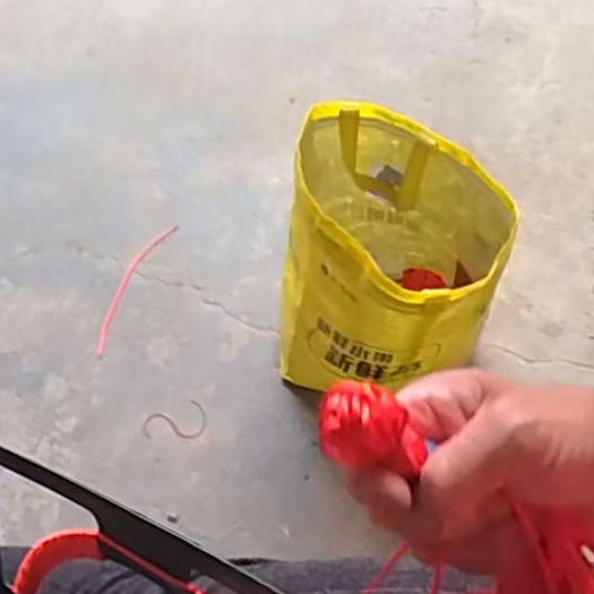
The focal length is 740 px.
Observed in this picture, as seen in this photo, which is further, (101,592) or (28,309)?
(28,309)

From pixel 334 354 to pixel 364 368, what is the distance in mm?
37

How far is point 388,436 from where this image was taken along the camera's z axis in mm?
284

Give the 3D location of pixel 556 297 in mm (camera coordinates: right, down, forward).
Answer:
(335, 0, 964)

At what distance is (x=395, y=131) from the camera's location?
32.95 inches

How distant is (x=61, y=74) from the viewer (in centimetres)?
128.8

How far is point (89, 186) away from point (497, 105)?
654 millimetres

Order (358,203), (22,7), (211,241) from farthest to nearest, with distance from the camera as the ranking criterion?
(22,7) → (211,241) → (358,203)

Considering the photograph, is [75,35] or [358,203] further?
[75,35]

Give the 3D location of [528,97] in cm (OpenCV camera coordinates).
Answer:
(37.3, -32.0, 119.4)

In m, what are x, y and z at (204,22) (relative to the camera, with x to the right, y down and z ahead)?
(-0.176, -0.522, 1.391)

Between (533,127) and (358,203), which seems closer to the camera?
(358,203)

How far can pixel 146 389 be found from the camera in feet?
2.979

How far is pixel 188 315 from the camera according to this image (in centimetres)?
96.6

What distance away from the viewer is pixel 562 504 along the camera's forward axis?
0.291 metres

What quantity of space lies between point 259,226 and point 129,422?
0.330 m

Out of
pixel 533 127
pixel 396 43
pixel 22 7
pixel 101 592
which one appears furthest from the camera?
pixel 22 7

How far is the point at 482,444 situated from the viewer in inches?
10.82

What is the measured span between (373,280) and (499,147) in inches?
22.02

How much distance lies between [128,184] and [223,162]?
0.151m

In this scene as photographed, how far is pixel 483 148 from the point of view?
3.727 feet

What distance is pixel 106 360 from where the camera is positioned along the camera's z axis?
3.062 feet

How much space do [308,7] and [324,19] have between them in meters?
0.066
